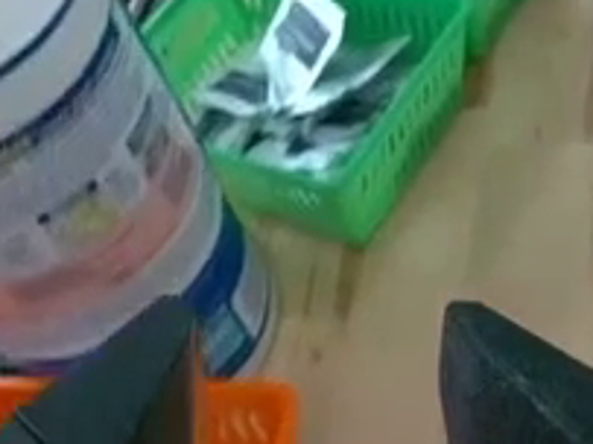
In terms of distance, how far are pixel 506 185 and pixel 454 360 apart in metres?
0.303

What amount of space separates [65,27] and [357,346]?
17.7 centimetres

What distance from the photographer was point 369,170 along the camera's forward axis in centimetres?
36.8

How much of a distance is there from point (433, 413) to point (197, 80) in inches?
8.40

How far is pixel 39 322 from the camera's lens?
0.301 meters

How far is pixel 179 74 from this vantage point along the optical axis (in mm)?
464

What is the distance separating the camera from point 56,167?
0.869 ft

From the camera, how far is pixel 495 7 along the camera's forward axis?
432mm

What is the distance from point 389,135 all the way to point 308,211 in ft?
0.149

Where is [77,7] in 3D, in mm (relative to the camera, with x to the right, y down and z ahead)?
(-60, -59, 256)

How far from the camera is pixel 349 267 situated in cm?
39.5

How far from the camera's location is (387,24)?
422mm

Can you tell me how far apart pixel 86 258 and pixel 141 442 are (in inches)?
8.79

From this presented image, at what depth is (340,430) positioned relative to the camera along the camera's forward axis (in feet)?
1.145

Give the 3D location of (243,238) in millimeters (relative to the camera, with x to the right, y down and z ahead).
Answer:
(-20, 6, 359)

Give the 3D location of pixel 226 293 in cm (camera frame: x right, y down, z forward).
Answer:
(-2.6, 2.5, 34.1)

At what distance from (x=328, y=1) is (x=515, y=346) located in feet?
1.128

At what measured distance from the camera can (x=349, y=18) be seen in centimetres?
43.3
